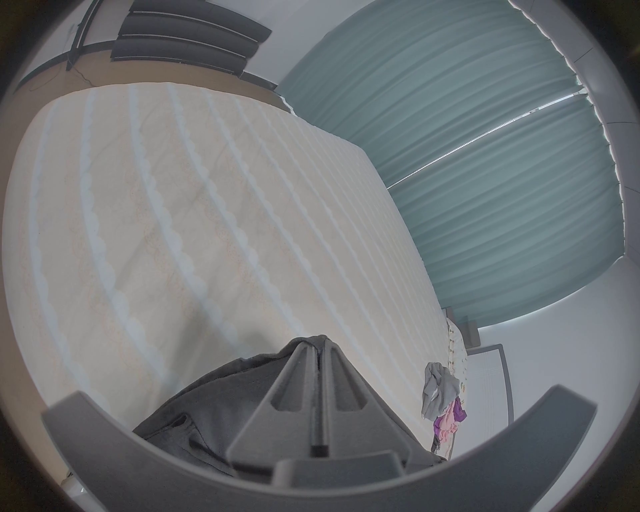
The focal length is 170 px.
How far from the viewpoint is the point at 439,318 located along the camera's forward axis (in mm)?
1021

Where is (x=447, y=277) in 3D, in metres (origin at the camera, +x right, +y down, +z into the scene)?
(1.228, 0.207, 1.421)

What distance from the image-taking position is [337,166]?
56.8 cm

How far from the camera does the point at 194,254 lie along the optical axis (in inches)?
6.55

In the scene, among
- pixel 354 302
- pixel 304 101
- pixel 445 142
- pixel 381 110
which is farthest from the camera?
pixel 304 101

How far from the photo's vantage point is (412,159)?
3.980 feet

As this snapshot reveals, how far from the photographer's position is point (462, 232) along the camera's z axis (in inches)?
47.50

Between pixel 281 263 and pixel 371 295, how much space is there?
260mm

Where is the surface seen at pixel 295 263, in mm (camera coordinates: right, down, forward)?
(-37, 12, 272)

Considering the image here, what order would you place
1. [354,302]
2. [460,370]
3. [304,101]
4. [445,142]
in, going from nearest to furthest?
1. [354,302]
2. [460,370]
3. [445,142]
4. [304,101]

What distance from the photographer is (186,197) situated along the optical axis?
0.175 meters

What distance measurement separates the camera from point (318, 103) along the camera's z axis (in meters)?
1.371

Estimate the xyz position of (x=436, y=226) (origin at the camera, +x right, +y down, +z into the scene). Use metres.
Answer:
(1.013, -0.254, 1.312)

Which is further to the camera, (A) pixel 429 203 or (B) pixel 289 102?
(B) pixel 289 102

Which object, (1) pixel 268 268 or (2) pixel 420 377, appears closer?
(1) pixel 268 268

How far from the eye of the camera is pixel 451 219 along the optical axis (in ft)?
4.015

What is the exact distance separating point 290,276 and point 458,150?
5.241 feet

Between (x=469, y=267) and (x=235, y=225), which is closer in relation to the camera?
(x=235, y=225)

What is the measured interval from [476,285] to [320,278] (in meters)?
1.808

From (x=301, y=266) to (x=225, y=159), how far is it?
0.219 meters

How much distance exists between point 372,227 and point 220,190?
48.7 centimetres

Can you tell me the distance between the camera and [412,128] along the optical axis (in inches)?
43.71

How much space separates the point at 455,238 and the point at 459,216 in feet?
0.643
